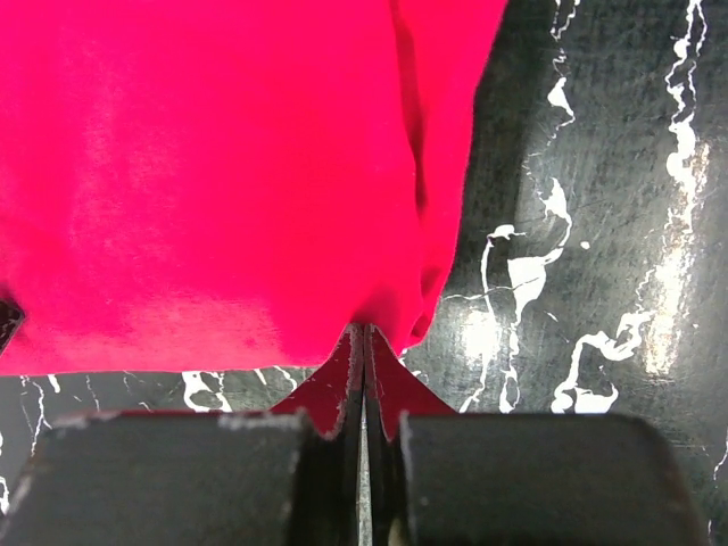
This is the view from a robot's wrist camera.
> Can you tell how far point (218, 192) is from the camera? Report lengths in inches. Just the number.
5.8
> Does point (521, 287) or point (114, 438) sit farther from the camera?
point (521, 287)
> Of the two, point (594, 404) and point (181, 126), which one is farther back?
point (594, 404)
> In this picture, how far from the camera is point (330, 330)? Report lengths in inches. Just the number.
6.1
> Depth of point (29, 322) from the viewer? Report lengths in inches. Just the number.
6.6
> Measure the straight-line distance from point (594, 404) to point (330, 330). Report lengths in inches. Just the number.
4.4
